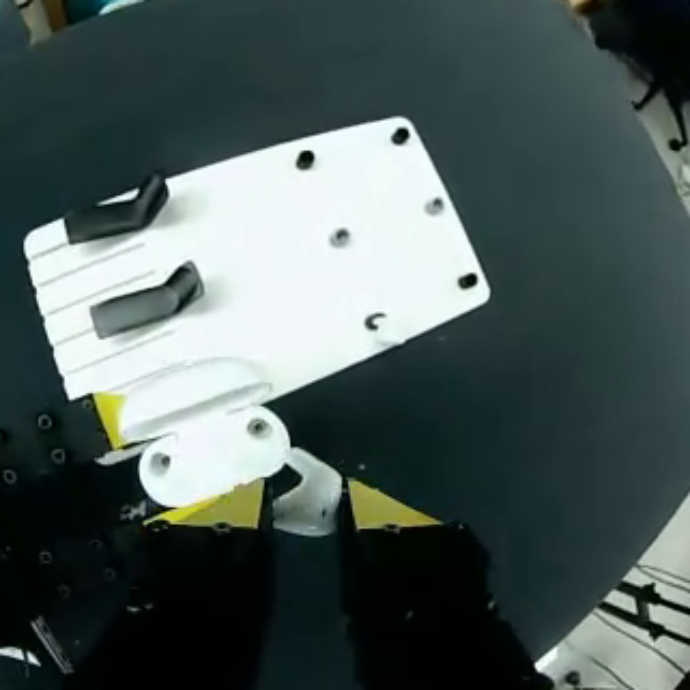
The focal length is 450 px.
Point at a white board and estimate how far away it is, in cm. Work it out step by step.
Location: (295, 289)
Opposite edges: (218, 163), (294, 389)
Size in the image = √((294 − 218)² + (389 − 163)²) = 238 px
Physical size ≈ 15.9 cm
Distance from the camera = focal length × physical size ÷ size in the image = 450 × 15.9 ÷ 238 = 30.1 cm
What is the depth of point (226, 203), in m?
0.290
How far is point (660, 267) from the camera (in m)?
0.395
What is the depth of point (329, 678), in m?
0.261
